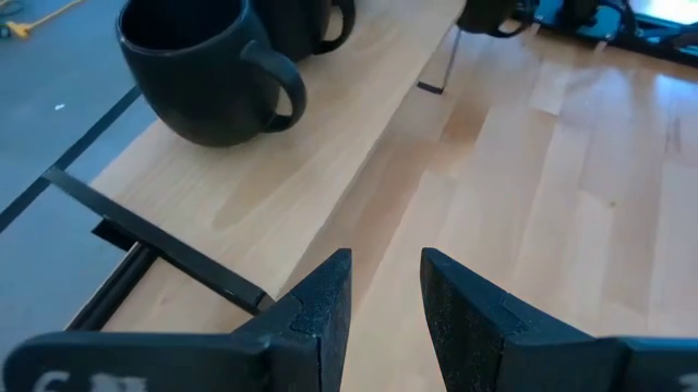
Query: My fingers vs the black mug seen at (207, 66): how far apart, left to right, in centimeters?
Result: Left 10.0 cm
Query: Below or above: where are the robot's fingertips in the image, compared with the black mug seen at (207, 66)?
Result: Below
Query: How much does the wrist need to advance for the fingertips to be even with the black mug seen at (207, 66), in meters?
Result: Around 0.136 m
